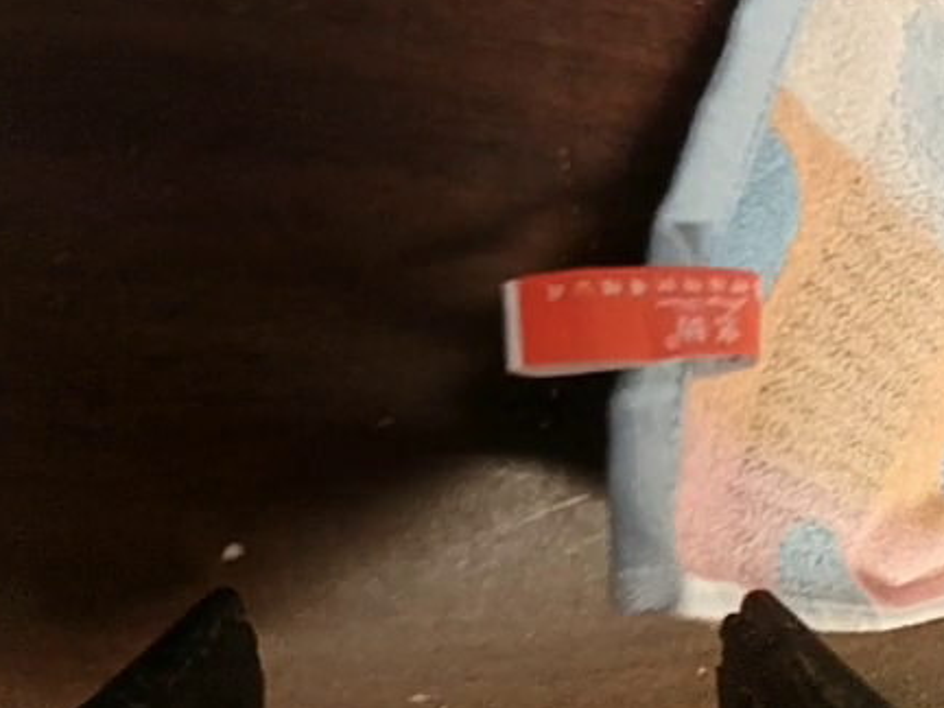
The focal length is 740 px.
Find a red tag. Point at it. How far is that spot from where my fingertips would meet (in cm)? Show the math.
Where the fingertips would meet: at (492, 634), depth ≈ 9.3 cm
Red tag: at (580, 320), depth ≈ 9.9 cm
Ahead = object depth − fingertip depth = 9.9 − 9.3 = 0.6 cm
Right of the fingertips ≈ 1.2 cm
Down from the fingertips ≈ -4.4 cm
Straight-line distance = √(ahead² + right² + down²) = √(0.6² + 1.2² + (-4.4)²) = 4.6 cm
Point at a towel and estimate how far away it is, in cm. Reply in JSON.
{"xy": [925, 145], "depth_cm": 14.9}
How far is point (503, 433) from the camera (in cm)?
11.8
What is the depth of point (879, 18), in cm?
13.7
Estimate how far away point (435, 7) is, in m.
0.103
